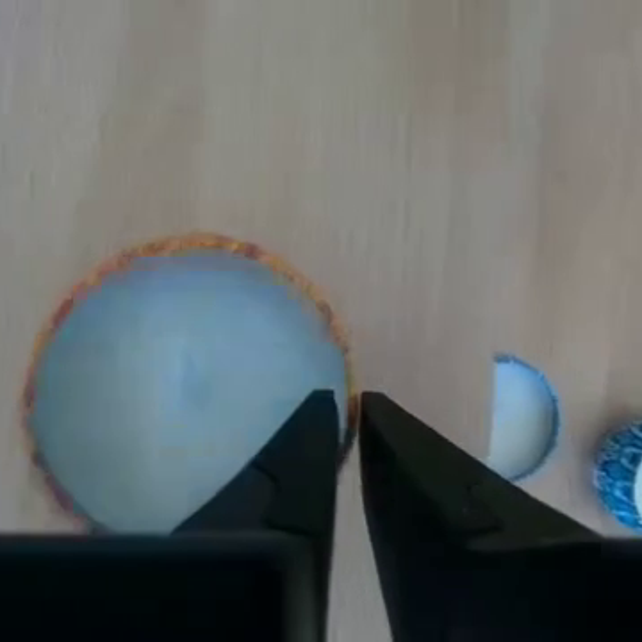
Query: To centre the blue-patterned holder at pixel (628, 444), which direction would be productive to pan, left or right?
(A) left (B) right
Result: (B)
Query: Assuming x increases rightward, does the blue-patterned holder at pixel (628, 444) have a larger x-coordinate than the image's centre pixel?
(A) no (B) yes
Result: (B)
